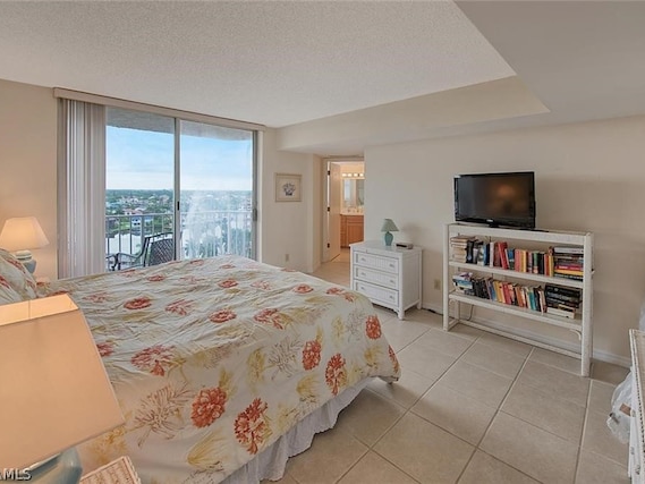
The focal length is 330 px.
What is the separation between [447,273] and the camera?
3345mm

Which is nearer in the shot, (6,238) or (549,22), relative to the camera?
(549,22)

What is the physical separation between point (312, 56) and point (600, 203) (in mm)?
2591

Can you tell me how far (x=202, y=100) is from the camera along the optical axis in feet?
11.0

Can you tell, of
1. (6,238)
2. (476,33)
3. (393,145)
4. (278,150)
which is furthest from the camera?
(278,150)

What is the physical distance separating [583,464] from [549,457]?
0.15 m

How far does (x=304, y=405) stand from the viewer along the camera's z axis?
172 cm

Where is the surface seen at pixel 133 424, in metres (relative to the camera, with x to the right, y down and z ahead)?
(-0.68, 0.66, 1.18)

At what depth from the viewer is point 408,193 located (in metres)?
4.04

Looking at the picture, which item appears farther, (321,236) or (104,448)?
(321,236)

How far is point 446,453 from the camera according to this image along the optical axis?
177 centimetres

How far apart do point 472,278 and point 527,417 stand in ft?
4.73

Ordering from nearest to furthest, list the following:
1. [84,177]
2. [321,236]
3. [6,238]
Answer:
[6,238]
[84,177]
[321,236]

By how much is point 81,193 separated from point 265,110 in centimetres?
210

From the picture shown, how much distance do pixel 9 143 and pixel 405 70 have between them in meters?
3.42

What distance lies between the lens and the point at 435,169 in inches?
148

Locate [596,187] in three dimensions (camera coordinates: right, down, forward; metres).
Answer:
(2.26, -0.45, 2.80)

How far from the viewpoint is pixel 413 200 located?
401cm

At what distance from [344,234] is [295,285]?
5948 mm

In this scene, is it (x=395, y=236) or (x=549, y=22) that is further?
(x=395, y=236)

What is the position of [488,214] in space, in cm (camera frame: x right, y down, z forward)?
(153, -25, 311)

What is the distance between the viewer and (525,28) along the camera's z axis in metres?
1.30

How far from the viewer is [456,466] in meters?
1.69
